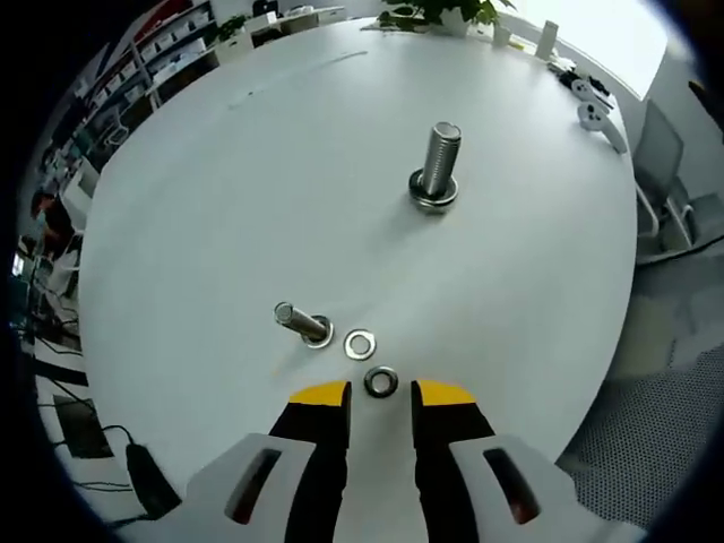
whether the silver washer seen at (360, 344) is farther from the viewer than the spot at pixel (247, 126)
no
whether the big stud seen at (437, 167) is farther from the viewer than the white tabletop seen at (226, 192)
no
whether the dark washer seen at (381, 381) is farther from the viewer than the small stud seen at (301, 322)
yes
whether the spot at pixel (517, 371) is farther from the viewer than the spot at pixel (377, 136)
no
